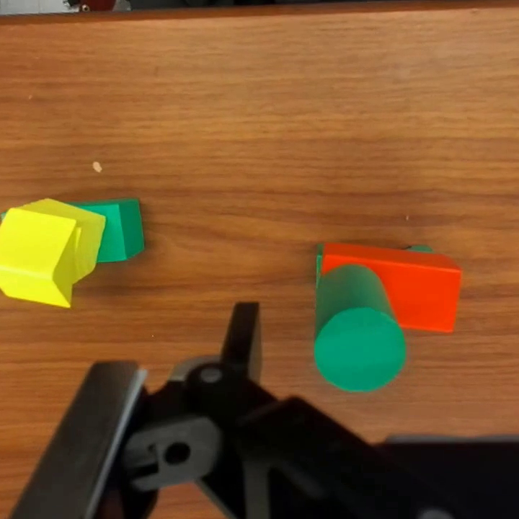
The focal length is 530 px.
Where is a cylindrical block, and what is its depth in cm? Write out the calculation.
Pixel: (360, 347)
Edges: (316, 327), (400, 327)
Apparent size = 400 - 316 = 84 px
True size ≈ 2.8 cm
Distance = focal length * true size / apparent size = 530 * 2.8 / 84 = 17.7 cm
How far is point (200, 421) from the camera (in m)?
0.108
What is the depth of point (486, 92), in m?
0.274
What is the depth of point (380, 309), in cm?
17.8
